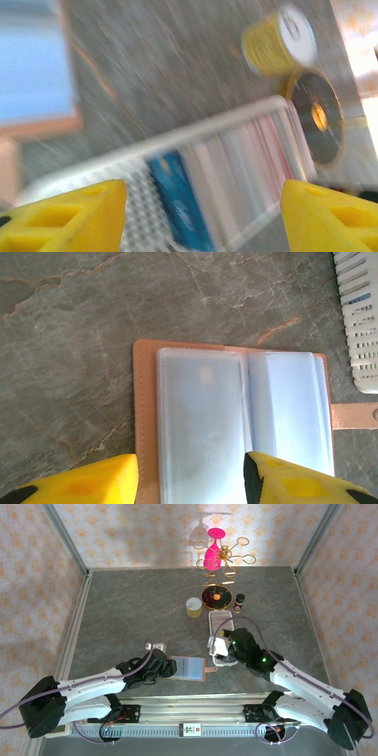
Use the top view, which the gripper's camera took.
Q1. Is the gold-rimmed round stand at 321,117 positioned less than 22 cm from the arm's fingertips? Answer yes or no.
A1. no

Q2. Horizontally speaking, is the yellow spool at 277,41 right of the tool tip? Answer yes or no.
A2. yes

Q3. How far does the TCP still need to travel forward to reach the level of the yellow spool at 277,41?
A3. about 218 mm

